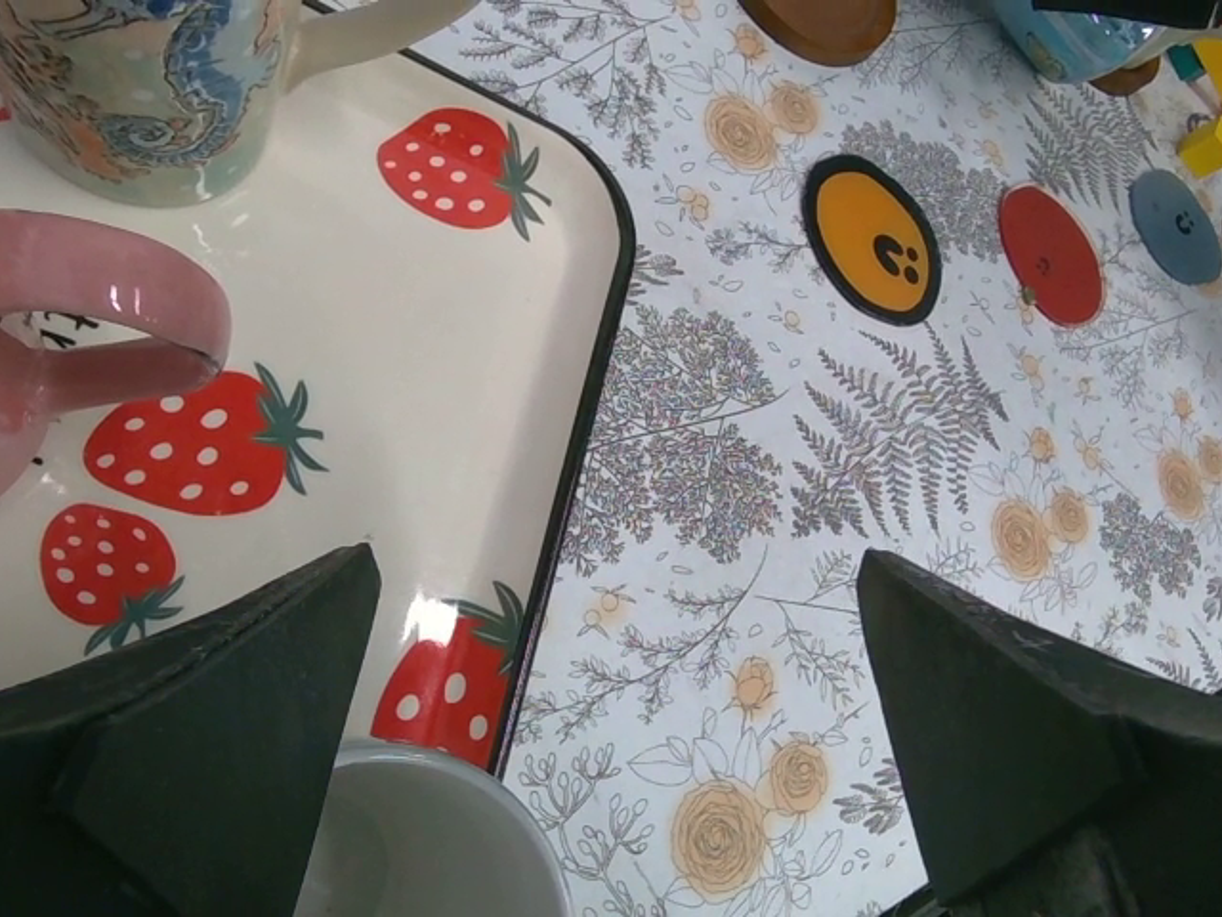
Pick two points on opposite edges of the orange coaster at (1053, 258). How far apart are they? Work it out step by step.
Real size ≈ 8.7 cm
Opposite edges: (1016, 187), (1084, 322)
Apparent size = sqrt((1084 - 1016)^2 + (322 - 187)^2) = 151 px
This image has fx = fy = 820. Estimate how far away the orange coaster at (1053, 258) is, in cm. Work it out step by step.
Distance = focal length * real size / apparent size = 820 * 8.7 / 151 = 47.2 cm
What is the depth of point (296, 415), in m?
0.26
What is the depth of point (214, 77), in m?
0.20
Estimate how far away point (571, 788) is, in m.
0.28
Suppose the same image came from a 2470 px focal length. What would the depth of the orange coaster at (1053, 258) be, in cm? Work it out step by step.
Distance = focal length * real size / apparent size = 2470 * 8.7 / 151 = 142.3 cm
